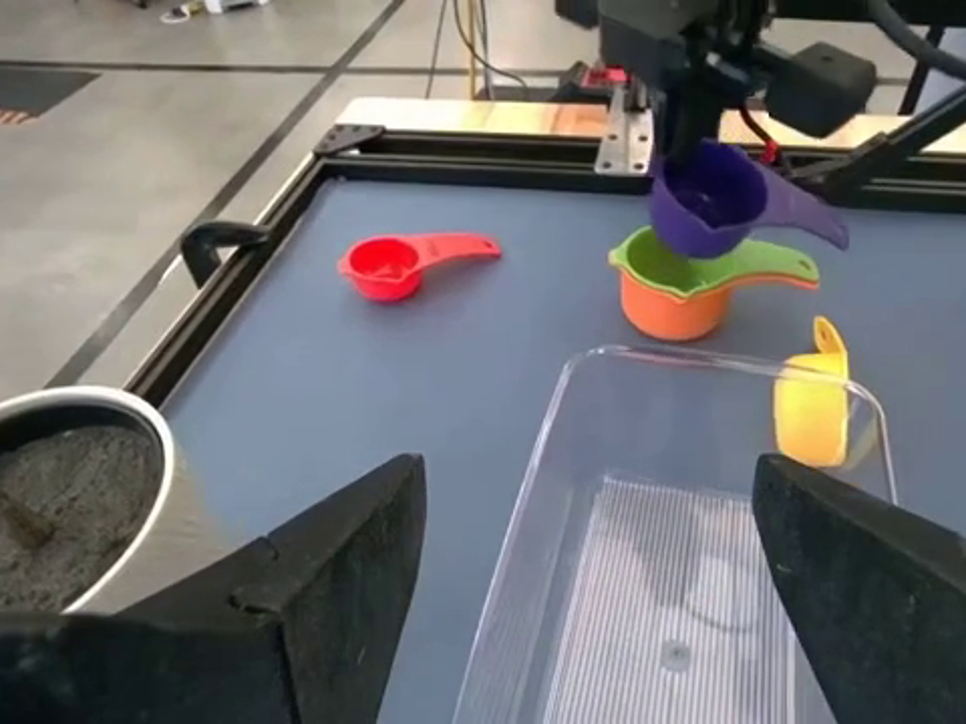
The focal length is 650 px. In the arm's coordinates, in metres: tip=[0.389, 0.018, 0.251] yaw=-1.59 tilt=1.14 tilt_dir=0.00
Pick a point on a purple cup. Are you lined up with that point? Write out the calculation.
Purple cup: at (721, 198)
Going straight down, the gripper lands: below the picture
Gap right in the picture ~ 0.102 m
Gap up in the picture ~ 0.304 m
Picture right, in the arm's axes = (cos(yaw), sin(yaw)) = (cos(-1.59), sin(-1.59)) = (-0.019, -1.000)
Picture up, in the arm's axes = (-sin(yaw), cos(yaw)) = (1.000, -0.019)
Move = gap right * picture right + gap up * picture up = 0.102 * (-0.019, -1.000) + 0.304 * (1.000, -0.019) = (0.302, -0.108) m
New position = tip + move = (0.389, 0.018) + (0.302, -0.108) = (0.691, -0.090) m
Length of the move = sqrt(0.302**2 + (-0.108)**2) = 0.321 m
Lined up (within 0.02 m)? 0.321 >= 0.02, so no
